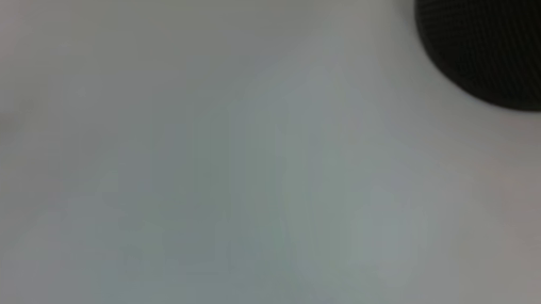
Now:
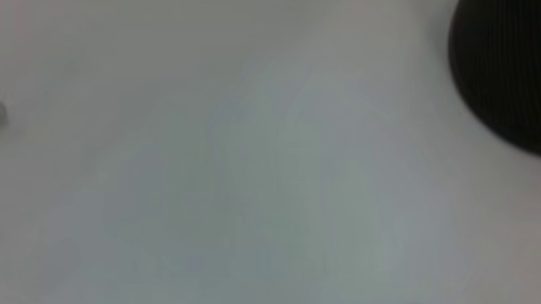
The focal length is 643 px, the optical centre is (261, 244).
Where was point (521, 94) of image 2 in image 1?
[487, 61]
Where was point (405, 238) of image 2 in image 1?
[384, 208]
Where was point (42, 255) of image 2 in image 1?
[35, 242]
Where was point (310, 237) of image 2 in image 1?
[292, 212]
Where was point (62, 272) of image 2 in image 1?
[55, 257]
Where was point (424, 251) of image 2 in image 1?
[403, 219]
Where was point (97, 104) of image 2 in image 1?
[82, 94]
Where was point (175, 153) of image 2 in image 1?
[159, 137]
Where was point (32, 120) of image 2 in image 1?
[20, 112]
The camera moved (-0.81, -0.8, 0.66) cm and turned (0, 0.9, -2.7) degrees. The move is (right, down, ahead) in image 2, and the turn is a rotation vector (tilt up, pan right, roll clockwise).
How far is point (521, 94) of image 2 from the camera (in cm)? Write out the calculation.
In image 1: (487, 61)
Lens distortion: small
With the camera's turn undone = (487, 61) rotated by (0, -0.9, 2.7) degrees = (484, 73)
Parallax in x = 484 - 521 = -37 px
Pixels from centre = 484 - 261 = 223 px
Depth = (focal length × move right - pixels from centre × move ahead) / parallax = (643 × (-0.81) - 223 × 0.66) / (-37) = (-520.83 - 147.18) / (-37) = -668.01 / (-37) = 18.1 cm
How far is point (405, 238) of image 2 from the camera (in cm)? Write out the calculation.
In image 1: (384, 208)
Lens distortion: small
With the camera's turn undone = (384, 208) rotated by (0, -0.9, 2.7) degrees = (375, 214)
Parallax in x = 375 - 405 = -30 px
Pixels from centre = 375 - 261 = 114 px
Depth = (focal length × move right - pixels from centre × move ahead) / parallax = (643 × (-0.81) - 114 × 0.66) / (-30) = (-520.83 - 75.24) / (-30) = -596.07 / (-30) = 19.9 cm
